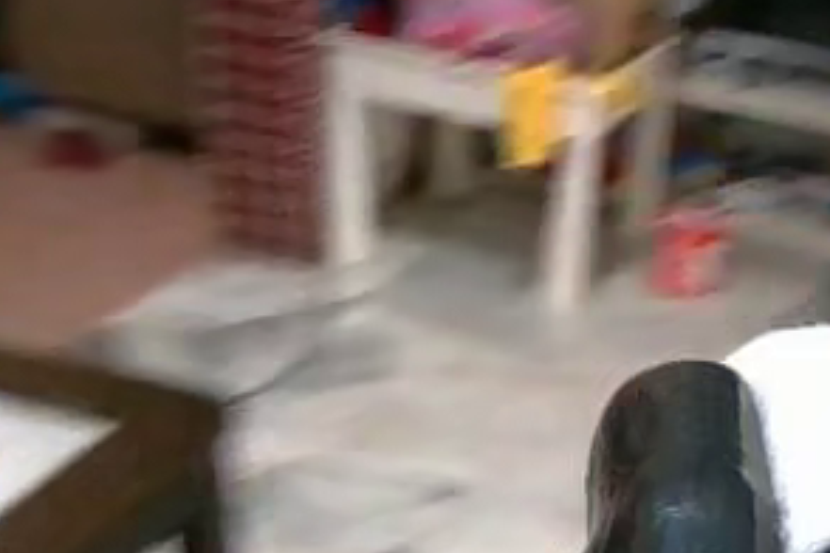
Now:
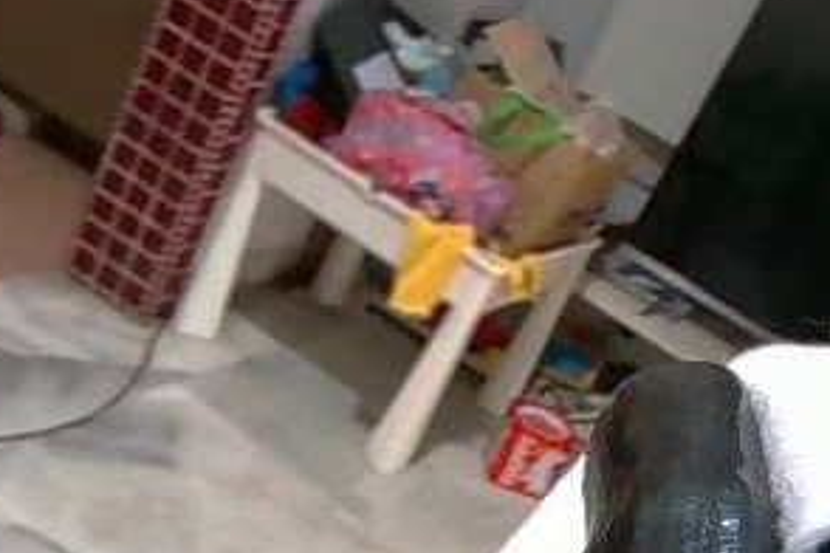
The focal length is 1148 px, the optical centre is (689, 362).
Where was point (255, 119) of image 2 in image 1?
[325, 43]
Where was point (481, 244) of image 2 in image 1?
[570, 73]
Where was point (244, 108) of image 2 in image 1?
[311, 36]
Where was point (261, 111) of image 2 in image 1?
[328, 32]
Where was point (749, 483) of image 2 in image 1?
on the gripper
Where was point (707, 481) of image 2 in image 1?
on the gripper
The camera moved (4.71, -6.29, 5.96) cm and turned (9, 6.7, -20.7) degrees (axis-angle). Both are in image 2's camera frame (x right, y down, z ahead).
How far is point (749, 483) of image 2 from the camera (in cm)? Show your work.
Match in image 1: it moves with the camera, so can't triangulate
Depth ≈ 7.3 cm
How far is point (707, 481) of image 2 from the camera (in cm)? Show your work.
Match in image 1: it moves with the camera, so can't triangulate
Depth ≈ 7.1 cm
